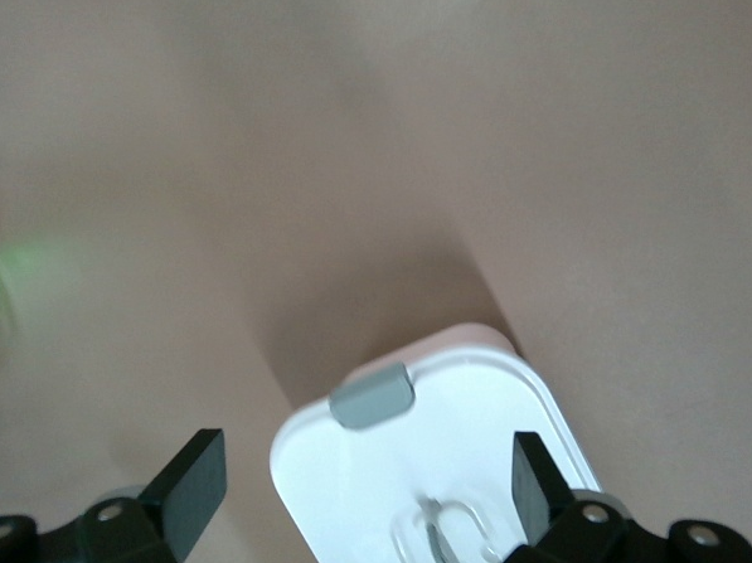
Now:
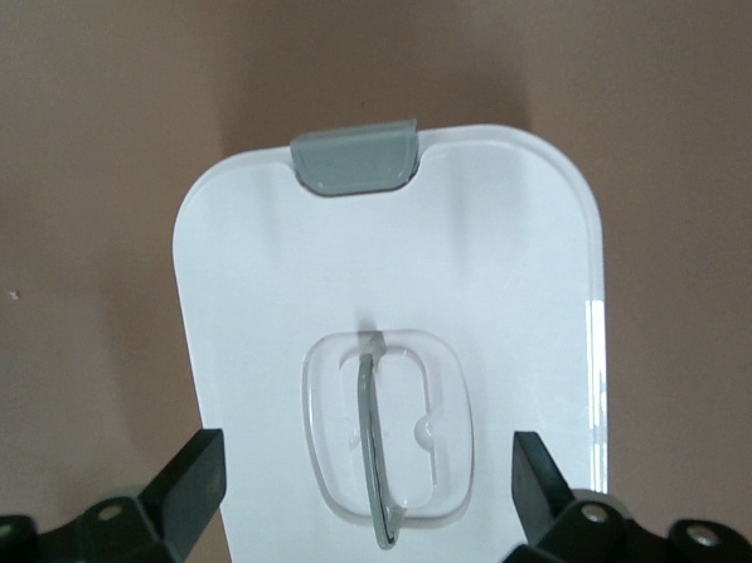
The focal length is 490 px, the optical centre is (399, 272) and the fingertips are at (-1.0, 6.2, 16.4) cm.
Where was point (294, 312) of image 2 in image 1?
[371, 504]
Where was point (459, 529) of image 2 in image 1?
out of view
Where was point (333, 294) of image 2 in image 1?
[392, 485]
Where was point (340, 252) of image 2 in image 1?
[386, 459]
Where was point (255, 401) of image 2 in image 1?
out of view
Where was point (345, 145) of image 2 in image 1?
[364, 398]
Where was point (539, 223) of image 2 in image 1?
[508, 405]
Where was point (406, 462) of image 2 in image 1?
out of view
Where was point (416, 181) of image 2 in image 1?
[418, 403]
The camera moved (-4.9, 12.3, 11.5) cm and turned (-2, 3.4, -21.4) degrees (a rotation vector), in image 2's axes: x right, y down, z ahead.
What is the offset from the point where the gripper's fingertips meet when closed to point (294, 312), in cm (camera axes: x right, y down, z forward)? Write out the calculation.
Same point in image 1: (371, 504)
Lens distortion: small
Without the rotation = (371, 504) rotated by (2, -3.4, 21.4) degrees = (264, 455)
Parallax in y = 455 - 312 = 143 px
Pixels from centre = 455 - 272 = 183 px
Depth = (focal length * move down - pixels from centre * move ahead) / parallax = (490 * 12.3 - 183 * 11.5) / 143 = (6027 - 2104.5) / 143 = 3922.5 / 143 = 27.4 cm
Right of the camera = (x - centre x) * depth / focal length = (294 - 399) * 27.4 / 490 = -5.9 cm
Down from the camera = (y - centre y) * depth / focal length = (312 - 272) * 27.4 / 490 = 2.2 cm
Offset = (right, down, depth) - fingertips = (-5.9, 2.2, 27.4) - (-1.0, 6.2, 16.4) = (-4.9, -4.0, 11.0) cm
Would the fingertips close on that exact spot? no
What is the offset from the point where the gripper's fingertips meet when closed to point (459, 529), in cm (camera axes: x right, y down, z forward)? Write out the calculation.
Same point in image 1: out of view, so can't triangulate
Depth by eye: about 28.8 cm
Right of the camera: about 3.5 cm
Down from the camera: about 15.3 cm
Offset = (right, down, depth) - fingertips = (3.5, 15.3, 28.8) - (-1.0, 6.2, 16.4) = (4.5, 9.1, 12.4) cm
Would the fingertips close on that exact spot? no
